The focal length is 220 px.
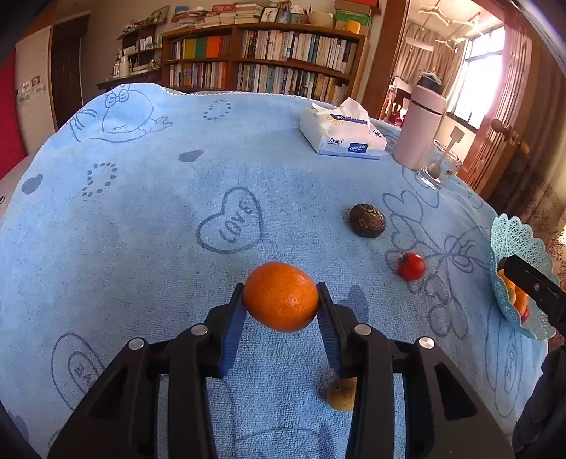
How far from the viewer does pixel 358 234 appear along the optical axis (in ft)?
0.688

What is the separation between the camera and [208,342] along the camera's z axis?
0.070 m

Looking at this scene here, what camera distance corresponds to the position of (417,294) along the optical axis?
6.73 inches

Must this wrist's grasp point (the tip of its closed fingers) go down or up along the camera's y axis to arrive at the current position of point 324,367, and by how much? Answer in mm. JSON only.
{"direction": "down", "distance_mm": 55}

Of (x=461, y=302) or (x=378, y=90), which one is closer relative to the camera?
(x=461, y=302)

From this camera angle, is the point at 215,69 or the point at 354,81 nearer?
the point at 354,81

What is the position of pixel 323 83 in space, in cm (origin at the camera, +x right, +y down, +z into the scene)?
(24.5, -86.4, 102.5)

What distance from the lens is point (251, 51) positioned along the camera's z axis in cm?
105.0

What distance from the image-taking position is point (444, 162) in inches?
11.26

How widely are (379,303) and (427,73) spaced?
16.316ft

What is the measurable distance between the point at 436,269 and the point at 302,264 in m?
0.156

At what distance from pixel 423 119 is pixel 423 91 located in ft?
0.167

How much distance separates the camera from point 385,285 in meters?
0.175

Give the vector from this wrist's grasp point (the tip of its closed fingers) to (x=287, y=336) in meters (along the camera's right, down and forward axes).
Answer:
(0.005, 0.035, 0.005)

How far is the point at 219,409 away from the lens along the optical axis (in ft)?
0.308

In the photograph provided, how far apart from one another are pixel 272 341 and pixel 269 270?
0.198 feet

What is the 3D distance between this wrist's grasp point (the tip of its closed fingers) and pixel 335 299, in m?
0.054

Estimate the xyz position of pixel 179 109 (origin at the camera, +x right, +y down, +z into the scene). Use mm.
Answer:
(-195, -238, 339)

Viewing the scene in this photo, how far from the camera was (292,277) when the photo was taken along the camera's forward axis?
102 mm

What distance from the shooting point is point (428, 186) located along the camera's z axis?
0.312m

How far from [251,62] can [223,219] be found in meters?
1.441

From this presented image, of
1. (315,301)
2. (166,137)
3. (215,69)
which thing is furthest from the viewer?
(215,69)

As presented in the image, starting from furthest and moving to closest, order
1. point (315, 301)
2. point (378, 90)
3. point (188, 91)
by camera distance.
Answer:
point (188, 91)
point (378, 90)
point (315, 301)

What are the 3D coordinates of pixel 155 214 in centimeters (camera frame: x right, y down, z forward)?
(-11.9, -1.8, 18.2)

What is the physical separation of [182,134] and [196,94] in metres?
0.171

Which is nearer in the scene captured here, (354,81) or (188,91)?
(354,81)

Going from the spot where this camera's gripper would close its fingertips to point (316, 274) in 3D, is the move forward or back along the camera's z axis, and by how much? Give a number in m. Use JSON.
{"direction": "forward", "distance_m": 0.042}
